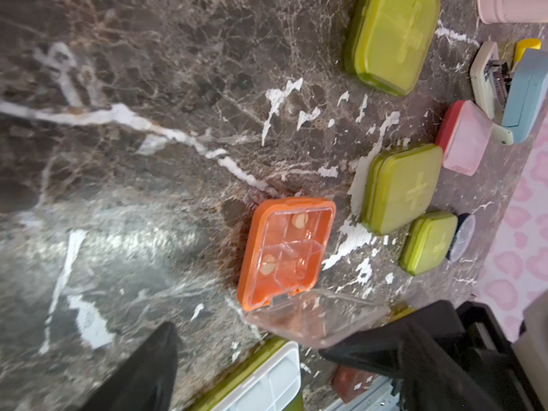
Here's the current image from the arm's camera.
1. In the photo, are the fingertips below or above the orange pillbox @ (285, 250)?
below
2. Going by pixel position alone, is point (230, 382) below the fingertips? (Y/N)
Y
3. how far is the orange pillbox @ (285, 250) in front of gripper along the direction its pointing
8.7 centimetres
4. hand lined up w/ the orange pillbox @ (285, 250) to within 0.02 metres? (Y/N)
N
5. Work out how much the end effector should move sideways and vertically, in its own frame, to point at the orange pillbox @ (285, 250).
left 0.1 centimetres, down 4.2 centimetres
